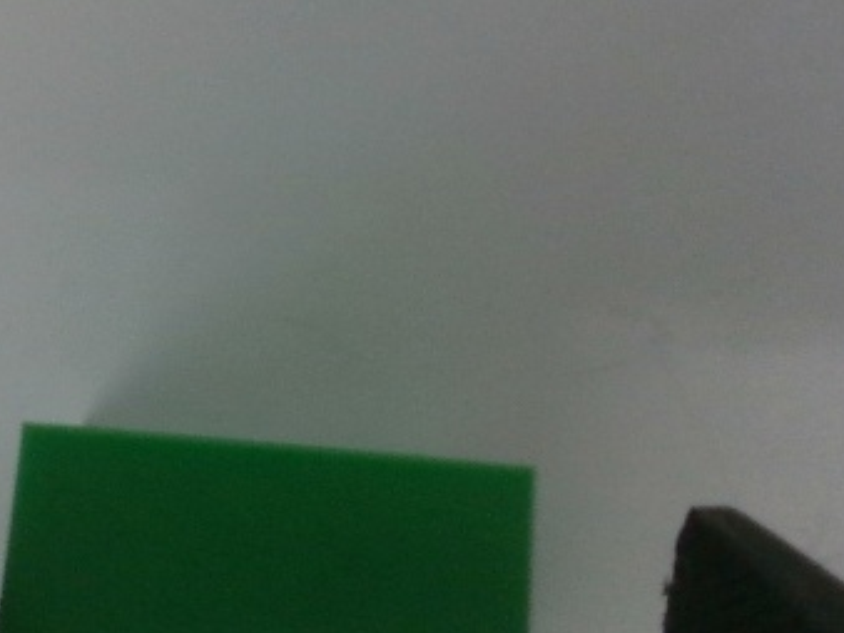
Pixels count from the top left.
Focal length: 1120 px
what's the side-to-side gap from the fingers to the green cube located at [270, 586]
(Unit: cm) 0.6 left
